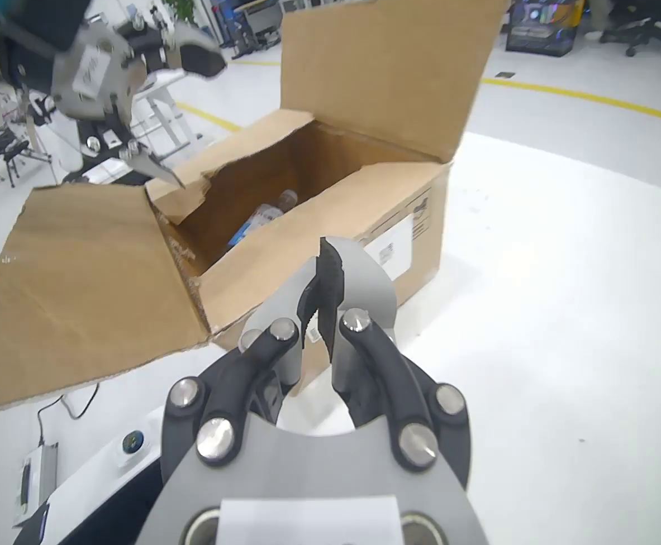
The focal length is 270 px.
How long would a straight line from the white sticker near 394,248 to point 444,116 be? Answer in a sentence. The real-world distance between the white sticker near 394,248 and point 444,116 is approximately 12.2 cm.
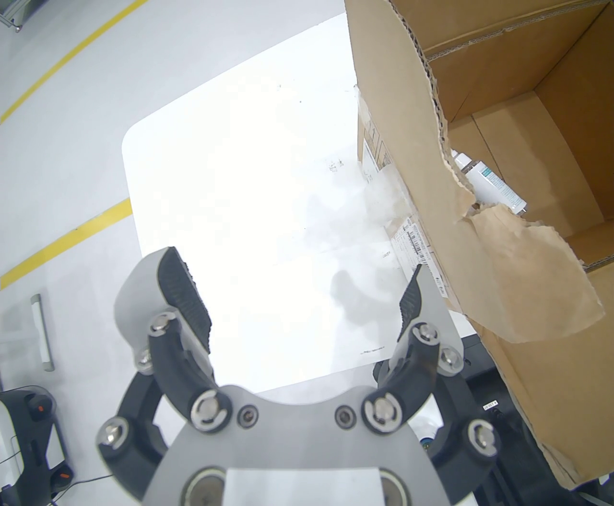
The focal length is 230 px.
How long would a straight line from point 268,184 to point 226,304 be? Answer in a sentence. The real-world distance between point 268,184 and point 226,304 is approximately 22.2 cm.
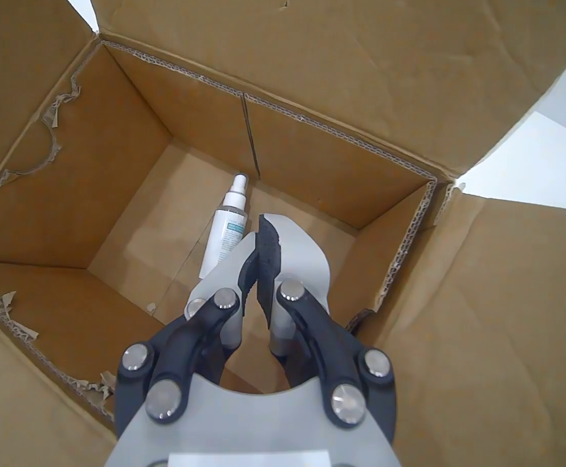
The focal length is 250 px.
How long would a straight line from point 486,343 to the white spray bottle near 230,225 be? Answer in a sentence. The real-world distance between point 486,343 and the white spray bottle near 230,225 is approximately 23.3 cm.
